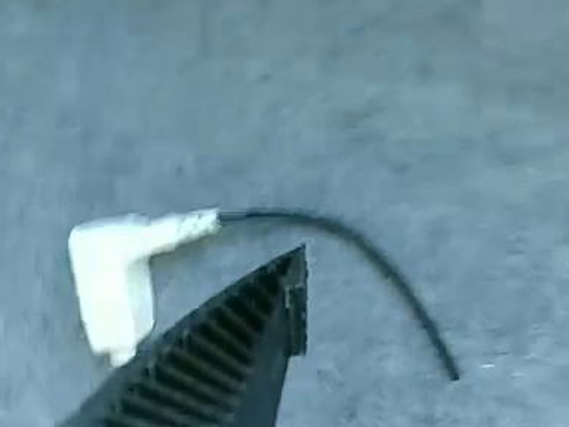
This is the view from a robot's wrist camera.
depth of the white plug at 120,275: 27.4 centimetres
the spot at 71,86 to the spot at 544,18 straight line: 19.7 centimetres
depth of the spot at 71,86: 29.6 centimetres
lens-to-spot at 36,17 distance: 29.6 centimetres
the white plug at 120,275–the spot at 36,17 distance: 11.9 centimetres
closer: the spot at 150,306 or the spot at 544,18: the spot at 544,18
measured depth of the spot at 279,0: 26.5 centimetres
